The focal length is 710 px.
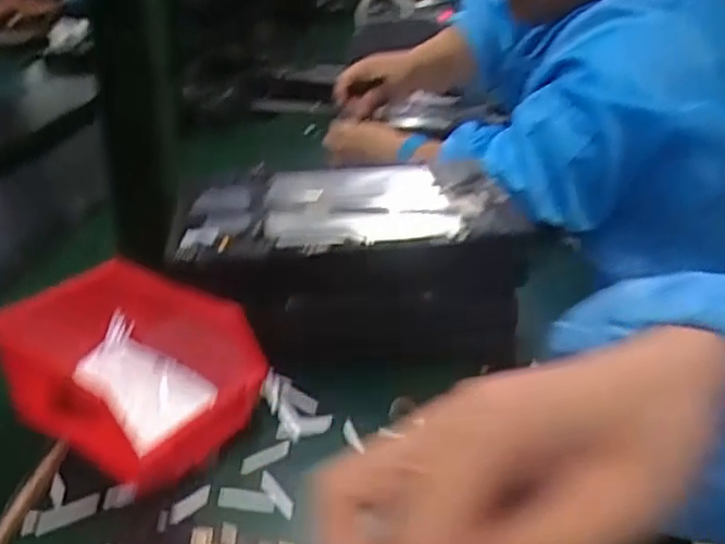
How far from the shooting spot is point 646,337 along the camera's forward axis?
0.813ft

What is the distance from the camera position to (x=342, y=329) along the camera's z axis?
0.494 m

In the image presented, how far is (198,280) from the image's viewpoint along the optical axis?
462mm

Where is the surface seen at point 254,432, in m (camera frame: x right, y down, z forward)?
(-0.068, 0.101, 0.443)

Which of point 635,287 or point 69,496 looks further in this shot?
point 69,496

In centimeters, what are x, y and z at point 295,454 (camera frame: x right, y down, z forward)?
(-4.1, 11.1, 43.2)

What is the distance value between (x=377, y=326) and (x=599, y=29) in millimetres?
380

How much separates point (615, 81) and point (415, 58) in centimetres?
33.1

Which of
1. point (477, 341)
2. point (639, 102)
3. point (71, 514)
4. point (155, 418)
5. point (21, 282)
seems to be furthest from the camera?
point (21, 282)

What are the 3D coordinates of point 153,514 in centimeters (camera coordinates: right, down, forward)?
(-11.4, 13.2, 38.3)

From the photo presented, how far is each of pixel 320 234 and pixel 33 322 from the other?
0.644 feet

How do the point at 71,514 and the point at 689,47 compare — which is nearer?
the point at 71,514

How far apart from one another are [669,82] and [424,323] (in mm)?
328

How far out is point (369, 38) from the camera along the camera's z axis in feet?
4.538

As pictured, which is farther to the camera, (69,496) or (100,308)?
(100,308)

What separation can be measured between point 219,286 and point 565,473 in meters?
0.319

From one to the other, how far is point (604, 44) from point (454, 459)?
22.35 inches

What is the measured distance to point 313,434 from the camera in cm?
45.0

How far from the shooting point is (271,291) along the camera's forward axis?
0.475m

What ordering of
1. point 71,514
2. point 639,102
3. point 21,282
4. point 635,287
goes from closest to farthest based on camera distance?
point 635,287
point 71,514
point 639,102
point 21,282

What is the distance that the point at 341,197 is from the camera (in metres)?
0.546

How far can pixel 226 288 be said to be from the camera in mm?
468

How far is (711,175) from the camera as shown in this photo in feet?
2.271
